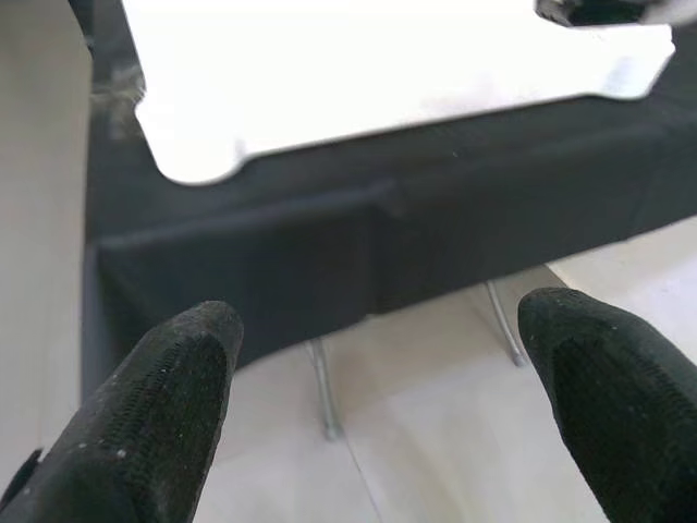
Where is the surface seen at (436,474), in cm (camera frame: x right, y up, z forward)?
(15.4, -40.0, 83.4)

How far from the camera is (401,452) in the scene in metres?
0.857

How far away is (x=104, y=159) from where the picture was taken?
263mm

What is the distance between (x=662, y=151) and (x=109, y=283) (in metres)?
0.382

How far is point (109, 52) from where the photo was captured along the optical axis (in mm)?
367

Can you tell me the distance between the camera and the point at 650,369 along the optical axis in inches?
2.57

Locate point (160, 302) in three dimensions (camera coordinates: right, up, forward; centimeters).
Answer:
(-11.0, -2.3, 25.2)

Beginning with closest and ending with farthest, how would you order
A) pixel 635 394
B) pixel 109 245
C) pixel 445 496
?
pixel 635 394 → pixel 109 245 → pixel 445 496

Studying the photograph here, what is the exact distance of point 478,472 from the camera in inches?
32.95

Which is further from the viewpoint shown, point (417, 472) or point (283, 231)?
point (417, 472)

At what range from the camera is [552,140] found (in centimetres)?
30.1

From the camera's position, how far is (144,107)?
24.2 cm

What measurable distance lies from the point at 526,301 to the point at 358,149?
200mm

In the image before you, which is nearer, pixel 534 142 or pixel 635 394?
pixel 635 394

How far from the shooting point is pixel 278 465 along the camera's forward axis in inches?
32.84

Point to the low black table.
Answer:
(327, 252)
